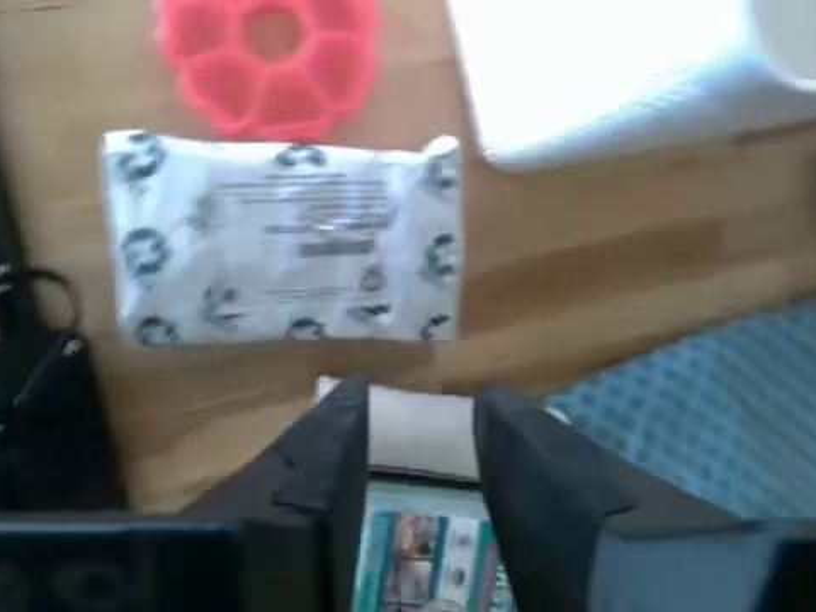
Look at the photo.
Input: Would you mind estimating how wide the white printed packet is? Roughly is fine.
Output: 10 cm
Input: What's the depth to the white printed packet? Roughly is fine.
Output: 29 cm
Input: How long is the white printed packet physically? Roughly is fine.
Output: 18 cm
Input: Estimate, in the real 3D scene, the distance from the white printed packet at [284, 235] to the pink-red disc at [269, 46]. Roughly is fine.
Output: 12 cm
